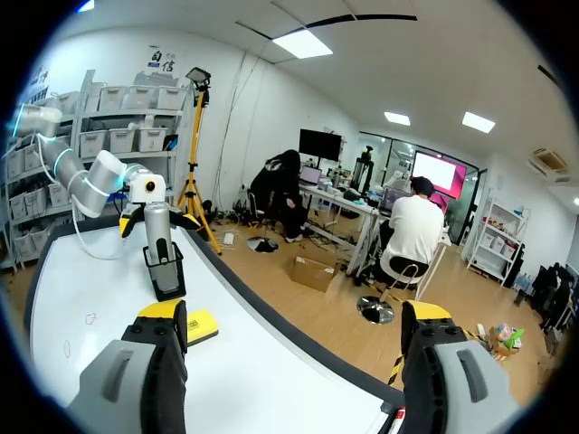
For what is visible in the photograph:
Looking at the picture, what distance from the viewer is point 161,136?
136.8 cm

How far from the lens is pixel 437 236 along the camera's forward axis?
1.021 metres

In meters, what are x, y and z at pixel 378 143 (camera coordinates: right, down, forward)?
(2.570, -2.370, 5.059)

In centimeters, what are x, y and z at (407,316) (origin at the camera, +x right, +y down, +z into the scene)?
(5.9, 5.0, 7.8)

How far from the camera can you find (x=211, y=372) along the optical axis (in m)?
0.203

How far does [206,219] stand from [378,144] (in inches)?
205.06

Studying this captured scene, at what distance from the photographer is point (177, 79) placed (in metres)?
1.508

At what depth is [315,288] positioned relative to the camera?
1.645m

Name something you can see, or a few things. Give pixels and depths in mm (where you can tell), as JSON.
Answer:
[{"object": "silver probe", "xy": [156, 225], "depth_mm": 269}, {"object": "black mesh holder", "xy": [168, 271]}, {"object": "yellow eraser", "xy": [201, 327], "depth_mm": 259}, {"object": "whiteboard", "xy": [109, 271]}]

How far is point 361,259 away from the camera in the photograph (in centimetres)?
197.5

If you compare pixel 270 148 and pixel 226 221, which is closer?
pixel 226 221

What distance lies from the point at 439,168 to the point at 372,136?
14.052 ft

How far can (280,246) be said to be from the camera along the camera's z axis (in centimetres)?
228.7

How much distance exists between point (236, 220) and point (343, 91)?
3379 millimetres

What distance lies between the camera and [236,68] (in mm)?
2074

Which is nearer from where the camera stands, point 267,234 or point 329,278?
point 329,278

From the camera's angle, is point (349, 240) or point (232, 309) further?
point (349, 240)

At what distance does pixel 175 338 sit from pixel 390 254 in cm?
133.3
